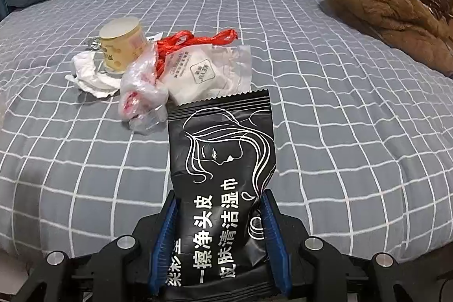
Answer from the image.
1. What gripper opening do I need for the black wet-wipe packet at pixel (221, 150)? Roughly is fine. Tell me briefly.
Probably around 44 millimeters.
